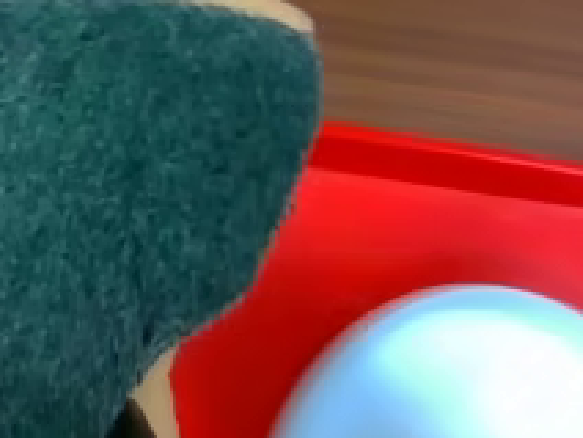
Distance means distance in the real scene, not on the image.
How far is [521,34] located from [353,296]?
0.461 ft

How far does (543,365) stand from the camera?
38.7 cm

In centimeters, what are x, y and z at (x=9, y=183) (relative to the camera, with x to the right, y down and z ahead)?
(-2.4, -0.3, 7.3)

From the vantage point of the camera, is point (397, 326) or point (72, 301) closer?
point (72, 301)

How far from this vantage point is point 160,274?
0.081 metres

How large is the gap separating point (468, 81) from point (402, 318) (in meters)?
0.105

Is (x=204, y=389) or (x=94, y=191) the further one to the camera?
(x=204, y=389)

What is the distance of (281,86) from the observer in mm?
83

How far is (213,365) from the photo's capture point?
33.4cm

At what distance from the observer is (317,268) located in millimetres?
355

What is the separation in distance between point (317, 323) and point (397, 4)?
0.138 metres

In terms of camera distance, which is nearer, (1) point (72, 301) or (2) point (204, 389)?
(1) point (72, 301)

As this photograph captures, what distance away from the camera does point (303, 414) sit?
34.5cm

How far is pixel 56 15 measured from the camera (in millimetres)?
73

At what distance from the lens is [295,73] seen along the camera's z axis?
0.084 meters

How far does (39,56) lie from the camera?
73mm

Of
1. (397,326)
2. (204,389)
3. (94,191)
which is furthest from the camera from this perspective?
(397,326)

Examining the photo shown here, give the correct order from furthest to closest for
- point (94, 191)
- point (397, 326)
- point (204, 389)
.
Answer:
point (397, 326) > point (204, 389) > point (94, 191)

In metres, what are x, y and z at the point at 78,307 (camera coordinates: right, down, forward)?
(-0.018, 0.008, 0.077)

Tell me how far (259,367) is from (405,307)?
63 millimetres

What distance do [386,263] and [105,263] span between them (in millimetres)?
294

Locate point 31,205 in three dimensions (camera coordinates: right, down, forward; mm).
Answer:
(-22, -1, 74)

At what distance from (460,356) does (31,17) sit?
1.042 ft
